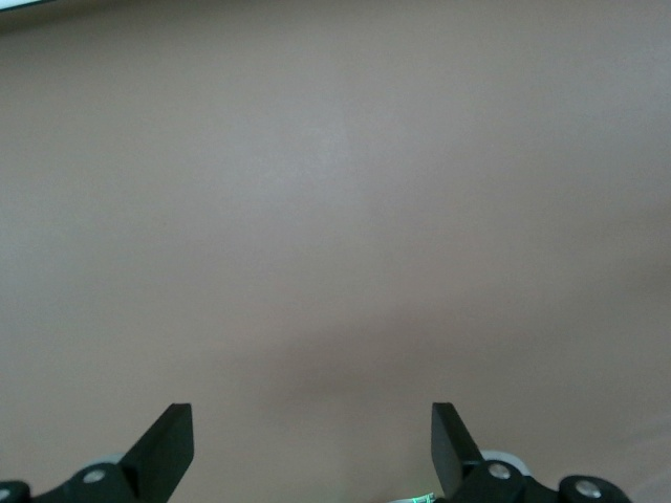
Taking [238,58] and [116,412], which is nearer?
[238,58]

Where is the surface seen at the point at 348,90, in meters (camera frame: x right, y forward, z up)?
(0.015, 0.635, 0.259)

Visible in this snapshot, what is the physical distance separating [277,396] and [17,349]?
42.7cm

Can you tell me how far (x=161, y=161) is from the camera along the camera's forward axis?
636 mm

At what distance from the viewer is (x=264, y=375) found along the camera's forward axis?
668 millimetres

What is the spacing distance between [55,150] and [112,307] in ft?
0.86

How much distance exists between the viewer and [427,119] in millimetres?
642

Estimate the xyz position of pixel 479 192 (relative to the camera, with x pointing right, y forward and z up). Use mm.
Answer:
(227, 653, 103)

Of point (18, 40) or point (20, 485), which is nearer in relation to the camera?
point (20, 485)

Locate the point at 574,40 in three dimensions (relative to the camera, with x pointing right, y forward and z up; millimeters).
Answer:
(372, 637, 341)

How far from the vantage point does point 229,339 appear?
661 mm

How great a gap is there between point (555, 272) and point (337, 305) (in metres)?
0.36

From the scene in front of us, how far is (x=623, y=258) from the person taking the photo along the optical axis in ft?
2.19

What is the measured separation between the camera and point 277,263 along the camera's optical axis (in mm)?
654

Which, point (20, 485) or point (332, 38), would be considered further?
point (332, 38)

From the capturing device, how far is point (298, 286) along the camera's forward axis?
65.8 cm

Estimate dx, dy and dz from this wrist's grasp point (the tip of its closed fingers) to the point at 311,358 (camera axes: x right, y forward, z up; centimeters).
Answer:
(-3.4, 50.3, -10.7)

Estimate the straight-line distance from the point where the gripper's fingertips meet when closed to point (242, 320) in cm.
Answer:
51.8

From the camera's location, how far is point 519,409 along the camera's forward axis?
68.3 cm

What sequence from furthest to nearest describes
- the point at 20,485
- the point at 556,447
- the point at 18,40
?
the point at 556,447 > the point at 18,40 > the point at 20,485

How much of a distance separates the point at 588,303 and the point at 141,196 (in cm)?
75.0

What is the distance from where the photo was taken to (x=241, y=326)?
660 millimetres

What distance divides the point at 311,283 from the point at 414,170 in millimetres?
245

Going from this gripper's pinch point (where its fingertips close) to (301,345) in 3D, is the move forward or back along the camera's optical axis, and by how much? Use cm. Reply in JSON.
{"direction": "forward", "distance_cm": 50.1}

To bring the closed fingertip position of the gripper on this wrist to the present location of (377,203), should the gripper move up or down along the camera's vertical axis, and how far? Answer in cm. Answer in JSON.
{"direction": "up", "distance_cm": 14.6}

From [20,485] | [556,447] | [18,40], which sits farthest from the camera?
[556,447]

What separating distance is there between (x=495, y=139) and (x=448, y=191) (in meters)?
0.11
